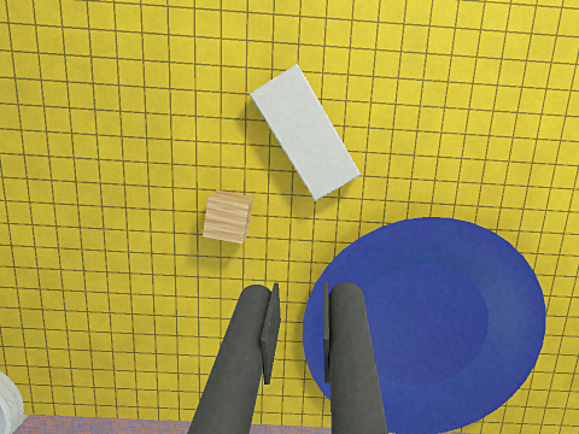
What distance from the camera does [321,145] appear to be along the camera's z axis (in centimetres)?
32.6

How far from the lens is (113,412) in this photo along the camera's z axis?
431mm

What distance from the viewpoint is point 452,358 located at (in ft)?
1.28

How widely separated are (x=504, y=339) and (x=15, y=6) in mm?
470

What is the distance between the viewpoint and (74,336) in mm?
411

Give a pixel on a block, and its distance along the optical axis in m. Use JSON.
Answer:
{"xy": [305, 133], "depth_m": 0.324}

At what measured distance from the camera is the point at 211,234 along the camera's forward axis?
1.128ft

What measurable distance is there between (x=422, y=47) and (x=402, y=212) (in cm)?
13.0

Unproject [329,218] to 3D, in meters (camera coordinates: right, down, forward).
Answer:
(0.034, 0.002, 0.366)

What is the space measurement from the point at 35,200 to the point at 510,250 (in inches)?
15.36

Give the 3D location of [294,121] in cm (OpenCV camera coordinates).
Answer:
(0.5, -7.0, 32.3)

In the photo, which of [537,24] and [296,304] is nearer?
[537,24]

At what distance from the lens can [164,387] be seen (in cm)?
42.0

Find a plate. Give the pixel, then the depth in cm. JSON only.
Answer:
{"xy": [438, 320], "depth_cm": 38.0}

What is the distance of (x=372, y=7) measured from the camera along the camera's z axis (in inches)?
12.61

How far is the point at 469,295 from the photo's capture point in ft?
1.22

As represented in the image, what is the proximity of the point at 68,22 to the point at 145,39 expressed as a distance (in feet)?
0.18
